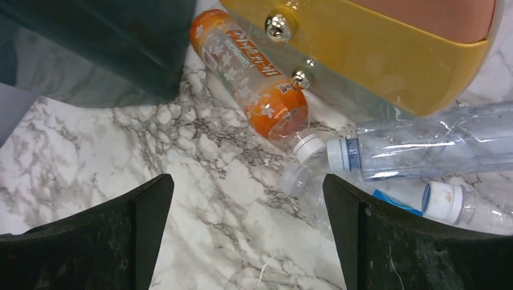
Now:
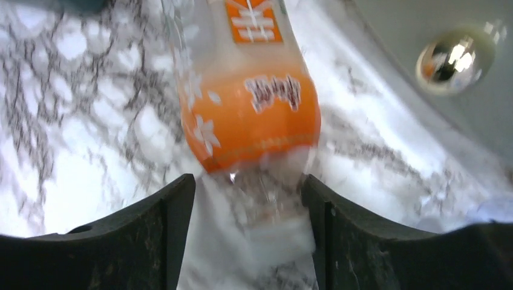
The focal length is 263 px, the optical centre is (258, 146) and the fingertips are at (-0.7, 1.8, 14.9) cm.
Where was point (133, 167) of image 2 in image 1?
[201, 164]
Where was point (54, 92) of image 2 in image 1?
[161, 140]
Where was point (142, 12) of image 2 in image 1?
[192, 93]
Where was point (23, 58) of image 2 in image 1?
[145, 129]
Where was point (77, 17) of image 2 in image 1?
[164, 104]
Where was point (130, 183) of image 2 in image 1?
[201, 172]
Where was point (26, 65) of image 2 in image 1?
[147, 132]
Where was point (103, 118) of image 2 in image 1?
[184, 146]
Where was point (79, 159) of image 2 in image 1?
[176, 167]
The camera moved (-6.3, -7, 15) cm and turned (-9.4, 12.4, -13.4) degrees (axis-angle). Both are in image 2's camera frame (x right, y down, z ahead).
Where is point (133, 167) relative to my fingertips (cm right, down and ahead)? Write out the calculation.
Match in image 1: (201, 164)
Lens distortion: small
With the camera's turn undone = (201, 164) rotated by (9.4, -12.4, 13.4) degrees = (140, 99)
Shift in y = 99 - 167 = -68 px
Pixels from centre = 99 - 146 = -47 px
Depth = (focal length * move down - pixels from centre * move ahead) / shift = (263 * (-7) - (-47) * 15) / (-68) = (-1841 - (-705)) / (-68) = -1136 / (-68) = 16.7 cm
Right of the camera = (x - centre x) * depth / focal length = (133 - 258) * 16.7 / 263 = -7.9 cm
Down from the camera = (y - centre y) * depth / focal length = (167 - 146) * 16.7 / 263 = 1.3 cm
Offset = (right, down, depth) - fingertips = (-7.9, 1.3, 16.7) - (-0.7, 1.8, 14.9) = (-7.2, -0.5, 1.8) cm
Is that point where the fingertips would close? no
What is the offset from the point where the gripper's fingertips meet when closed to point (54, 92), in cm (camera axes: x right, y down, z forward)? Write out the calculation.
Match in image 1: (161, 140)
Lens distortion: too large to triangulate
Depth by eye: about 17.6 cm
Right of the camera: about -13.9 cm
Down from the camera: about -3.7 cm
Offset = (right, down, depth) - fingertips = (-13.9, -3.7, 17.6) - (-0.7, 1.8, 14.9) = (-13.2, -5.5, 2.7) cm
Is that point where the fingertips would close? no
